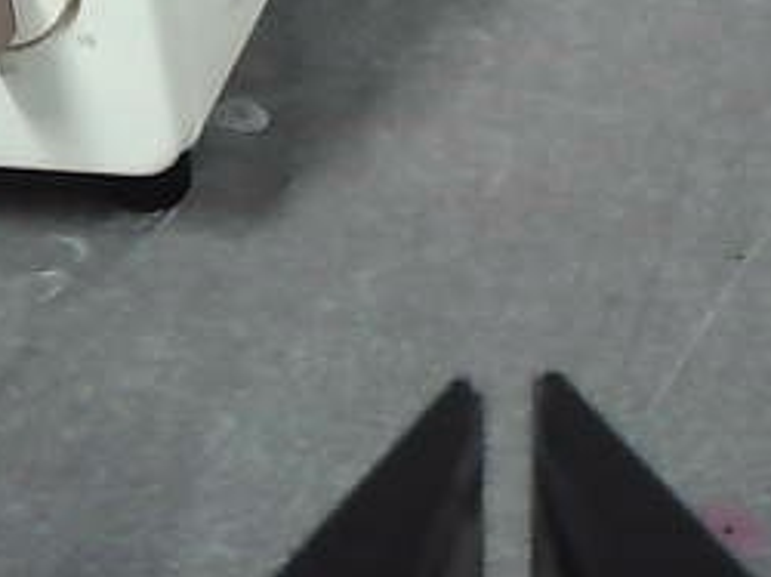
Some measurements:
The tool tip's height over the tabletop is 12 centimetres.
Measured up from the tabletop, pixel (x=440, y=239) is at 0 centimetres.
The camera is 21 centimetres above the tabletop.
